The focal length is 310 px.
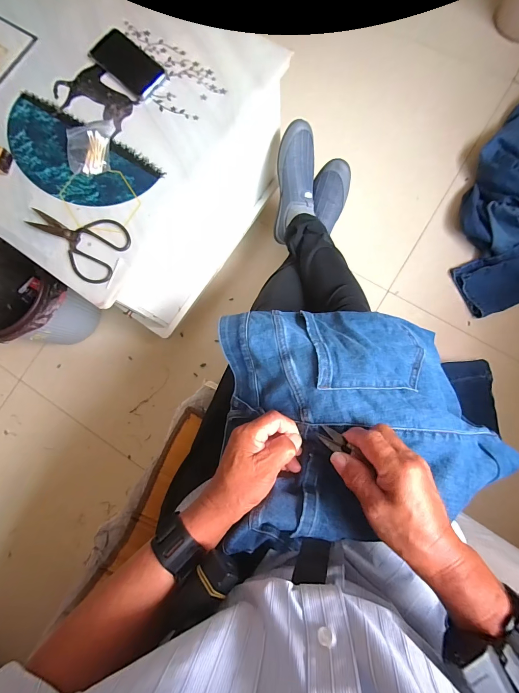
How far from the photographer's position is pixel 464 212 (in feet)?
2.950

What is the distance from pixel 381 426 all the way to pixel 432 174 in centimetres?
99.8

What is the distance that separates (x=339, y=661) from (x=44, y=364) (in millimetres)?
1034

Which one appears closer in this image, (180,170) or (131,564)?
(131,564)

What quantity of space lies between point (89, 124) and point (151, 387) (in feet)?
2.084

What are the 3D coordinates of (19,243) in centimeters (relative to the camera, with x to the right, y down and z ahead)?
(-43.4, -18.7, 56.1)

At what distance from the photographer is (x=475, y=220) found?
0.877 meters

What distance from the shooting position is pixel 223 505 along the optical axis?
12.77 inches

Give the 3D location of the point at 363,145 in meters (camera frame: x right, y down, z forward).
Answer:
(0.356, -0.686, 1.056)

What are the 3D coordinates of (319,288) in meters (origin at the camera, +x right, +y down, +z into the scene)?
(0.125, -0.120, 0.639)

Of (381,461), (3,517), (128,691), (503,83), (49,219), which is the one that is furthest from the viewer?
(503,83)

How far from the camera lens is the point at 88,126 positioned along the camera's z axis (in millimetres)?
595

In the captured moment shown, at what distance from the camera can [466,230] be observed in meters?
0.904

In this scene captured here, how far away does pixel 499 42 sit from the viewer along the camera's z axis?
1.045 m

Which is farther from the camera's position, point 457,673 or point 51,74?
point 51,74

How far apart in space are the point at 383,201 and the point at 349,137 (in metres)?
0.276

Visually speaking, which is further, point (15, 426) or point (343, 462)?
point (15, 426)

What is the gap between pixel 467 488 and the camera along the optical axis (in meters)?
0.379

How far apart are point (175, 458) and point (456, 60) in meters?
1.529

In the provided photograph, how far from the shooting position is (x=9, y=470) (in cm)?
92.9

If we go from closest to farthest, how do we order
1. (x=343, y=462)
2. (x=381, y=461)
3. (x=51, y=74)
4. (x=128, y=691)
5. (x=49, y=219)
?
(x=128, y=691), (x=381, y=461), (x=343, y=462), (x=49, y=219), (x=51, y=74)

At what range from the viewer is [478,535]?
1.520 ft

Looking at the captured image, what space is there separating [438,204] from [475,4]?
0.779 m
